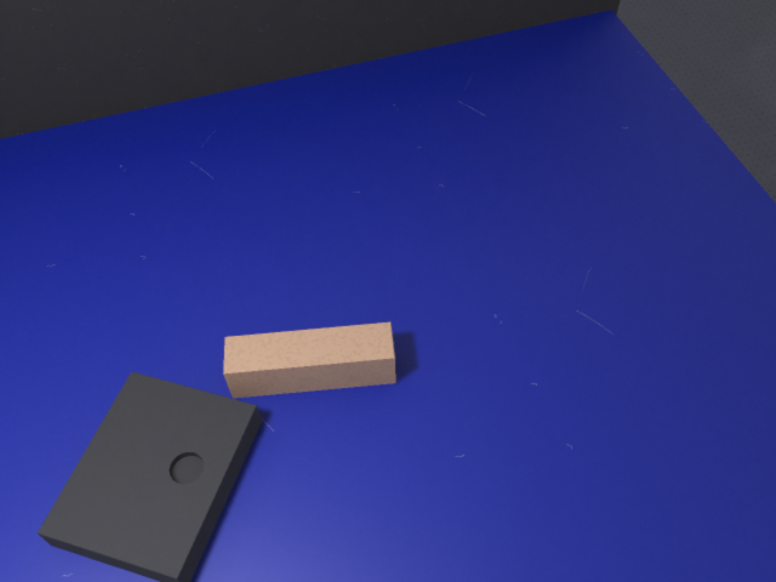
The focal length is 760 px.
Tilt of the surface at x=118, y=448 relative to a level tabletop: 0 deg
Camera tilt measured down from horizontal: 53 deg
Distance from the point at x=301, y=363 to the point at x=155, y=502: 16.6 cm
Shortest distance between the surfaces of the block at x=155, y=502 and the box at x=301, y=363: 1.3 cm
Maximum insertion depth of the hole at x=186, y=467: 0.8 cm
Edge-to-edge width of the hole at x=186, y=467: 2.9 cm
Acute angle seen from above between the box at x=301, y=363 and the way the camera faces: 87 deg
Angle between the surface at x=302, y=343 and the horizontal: 0 deg
